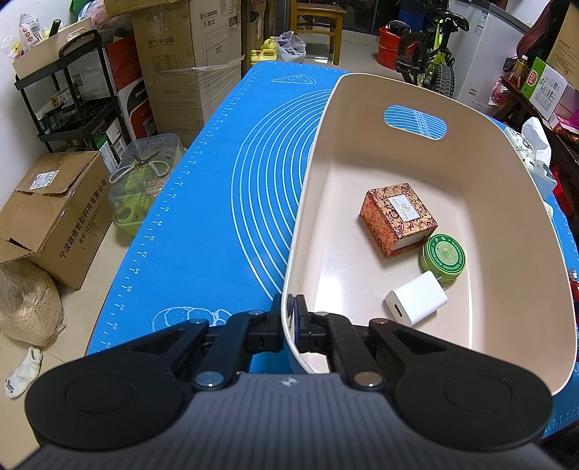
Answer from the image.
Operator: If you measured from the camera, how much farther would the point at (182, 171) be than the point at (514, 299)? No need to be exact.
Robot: Looks like 14 centimeters.
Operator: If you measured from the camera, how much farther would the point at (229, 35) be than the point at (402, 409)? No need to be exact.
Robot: Looks like 79 centimeters.
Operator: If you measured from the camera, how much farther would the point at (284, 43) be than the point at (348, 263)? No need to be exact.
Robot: Looks like 119 centimeters.
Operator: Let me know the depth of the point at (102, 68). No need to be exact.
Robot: 61 centimeters.
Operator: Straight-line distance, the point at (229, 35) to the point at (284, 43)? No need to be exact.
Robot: Roughly 79 centimeters in a straight line.
